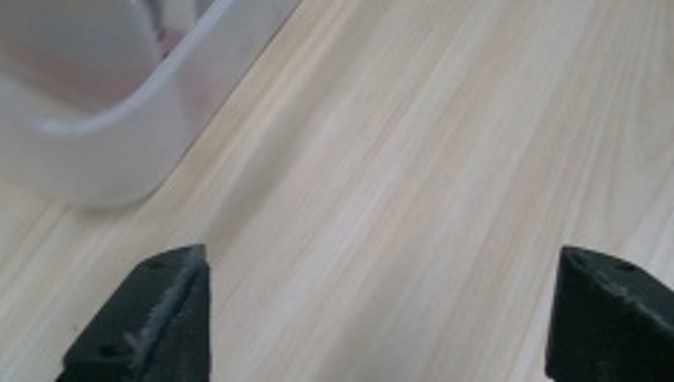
which one closer to camera, the surface at (391, 21) or the surface at (382, 168)?
=> The surface at (382, 168)
What's the camera depth reading for the surface at (489, 297), in centimetres?
=> Around 18.2 cm
Which is farther away in this picture, the surface at (540, 311) or the surface at (162, 343)?
=> The surface at (540, 311)
What's the distance from my viewpoint to the surface at (116, 213), in centimetres?
=> Around 18.7 cm
Depth of the surface at (314, 179) from the viewer, in centimetres?
=> Around 19.9 cm
